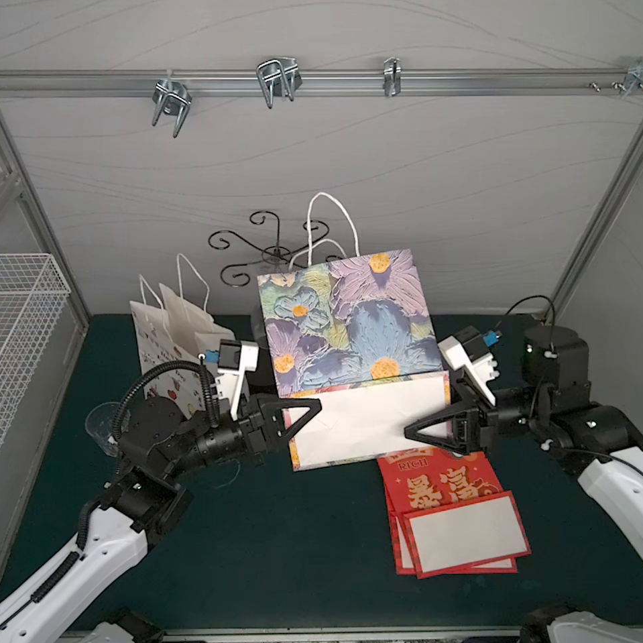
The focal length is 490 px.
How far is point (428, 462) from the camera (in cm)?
96.3
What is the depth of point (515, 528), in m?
0.87
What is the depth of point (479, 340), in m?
0.56
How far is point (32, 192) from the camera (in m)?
0.98
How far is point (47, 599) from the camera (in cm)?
45.1
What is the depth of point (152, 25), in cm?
78.4
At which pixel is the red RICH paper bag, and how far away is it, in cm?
(401, 532), 87.4 cm
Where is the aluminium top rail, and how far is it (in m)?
(310, 80), 0.801 m
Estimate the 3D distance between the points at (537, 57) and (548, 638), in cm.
88.8
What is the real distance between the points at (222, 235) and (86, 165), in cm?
31.7
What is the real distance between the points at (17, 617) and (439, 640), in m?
0.63
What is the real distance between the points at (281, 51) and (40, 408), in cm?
84.2
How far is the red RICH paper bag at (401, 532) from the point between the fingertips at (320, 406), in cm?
38.7
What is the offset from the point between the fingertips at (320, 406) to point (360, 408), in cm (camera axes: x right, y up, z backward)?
5.0, -0.2, 0.3
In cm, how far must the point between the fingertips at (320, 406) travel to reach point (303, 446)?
5.6
